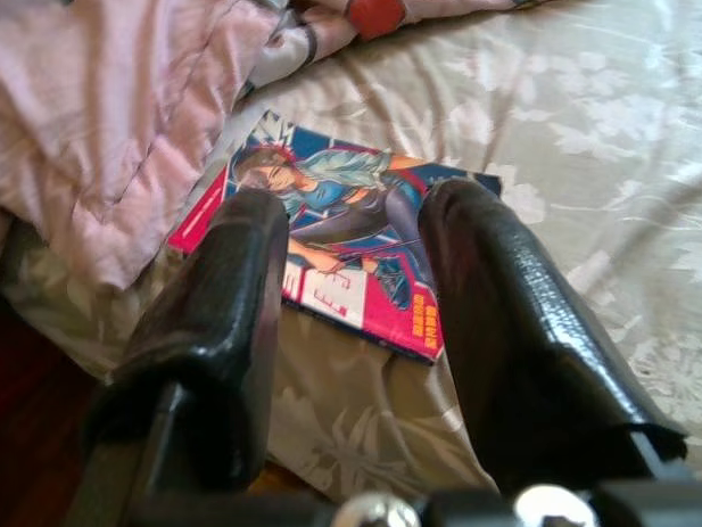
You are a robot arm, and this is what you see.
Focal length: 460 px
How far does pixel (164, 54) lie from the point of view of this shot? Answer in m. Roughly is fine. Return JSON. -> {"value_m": 0.38}
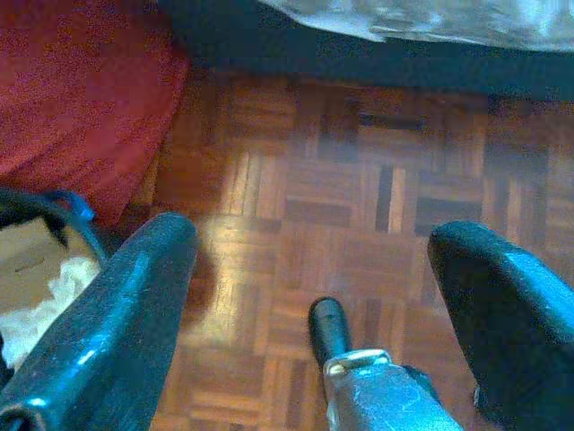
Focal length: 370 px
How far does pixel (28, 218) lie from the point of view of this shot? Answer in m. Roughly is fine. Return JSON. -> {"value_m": 0.50}
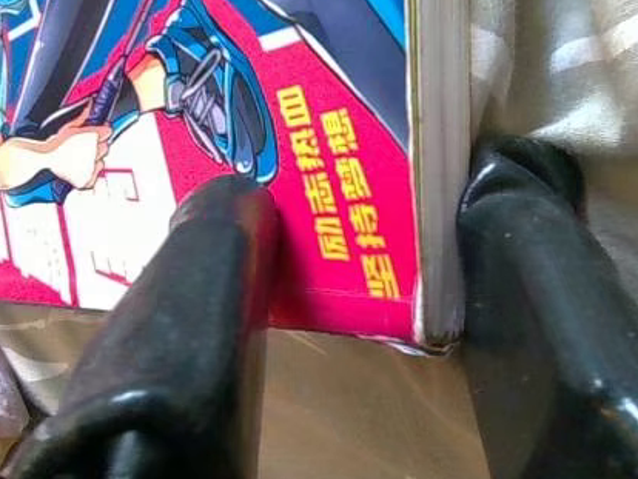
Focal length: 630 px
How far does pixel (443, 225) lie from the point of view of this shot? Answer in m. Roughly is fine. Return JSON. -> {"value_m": 0.08}
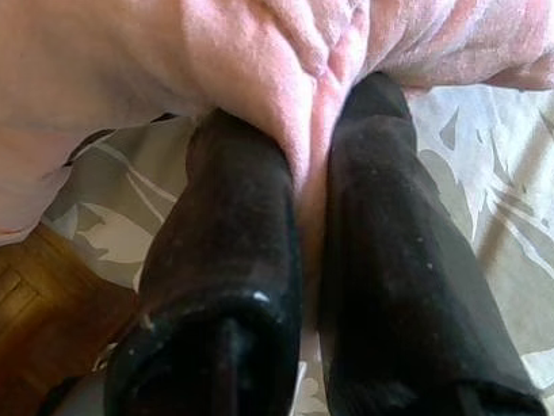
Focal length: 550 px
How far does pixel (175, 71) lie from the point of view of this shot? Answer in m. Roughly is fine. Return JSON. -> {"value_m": 0.07}
